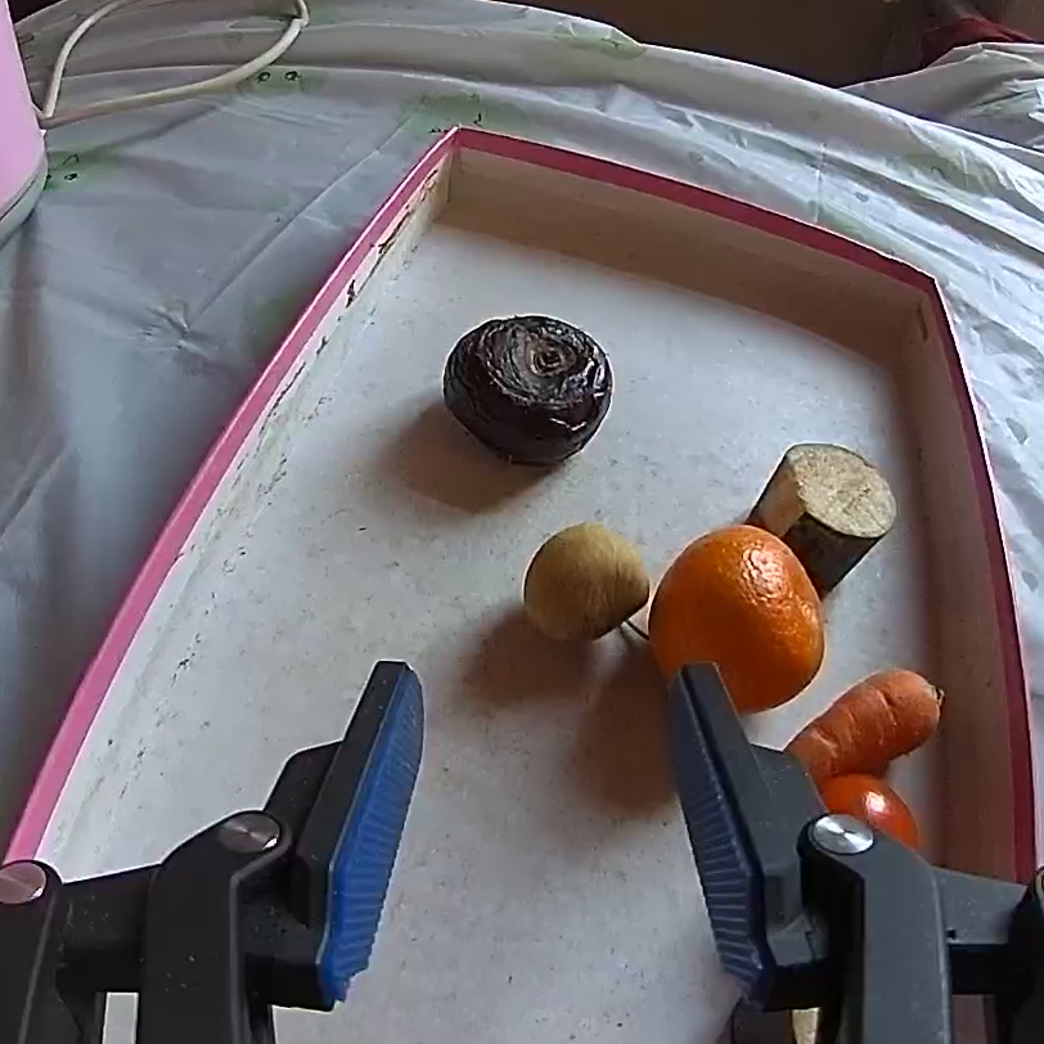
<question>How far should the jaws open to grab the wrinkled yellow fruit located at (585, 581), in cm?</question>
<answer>2.7 cm</answer>
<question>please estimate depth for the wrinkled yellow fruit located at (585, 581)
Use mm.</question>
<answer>164 mm</answer>
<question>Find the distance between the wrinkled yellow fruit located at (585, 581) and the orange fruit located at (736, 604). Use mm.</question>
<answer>32 mm</answer>
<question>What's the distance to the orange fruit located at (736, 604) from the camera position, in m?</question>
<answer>0.150 m</answer>
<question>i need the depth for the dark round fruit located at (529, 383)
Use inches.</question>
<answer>7.7 in</answer>
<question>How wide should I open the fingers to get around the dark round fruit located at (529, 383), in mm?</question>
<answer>41 mm</answer>
